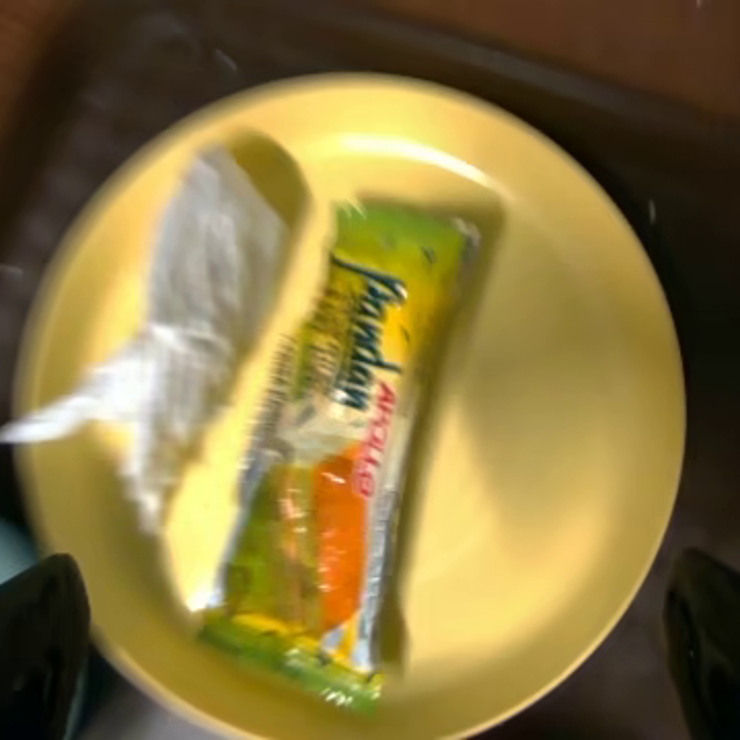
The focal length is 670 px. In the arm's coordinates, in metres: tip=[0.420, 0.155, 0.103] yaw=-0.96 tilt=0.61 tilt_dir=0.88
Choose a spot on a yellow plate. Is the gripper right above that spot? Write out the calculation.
Yellow plate: at (539, 496)
Where the gripper would land: (427, 542)
Offset right in the picture ~ 0.031 m
Offset up in the picture ~ 0.013 m
Picture right, in the arm's axes = (cos(yaw), sin(yaw)) = (cos(-0.96), sin(-0.96)) = (0.574, -0.819)
Picture up, in the arm's axes = (-sin(yaw), cos(yaw)) = (0.819, 0.574)
Move = offset right * picture right + offset up * picture up = 0.031 * (0.574, -0.819) + 0.013 * (0.819, 0.574) = (0.028, -0.018) m
Goal = tip + move = (0.420, 0.155) + (0.028, -0.018) = (0.448, 0.137) m
Distance to move = sqrt(0.028**2 + (-0.018)**2) = 0.033 m
Lined up (within 0.02 m)? 0.033 >= 0.02, so no
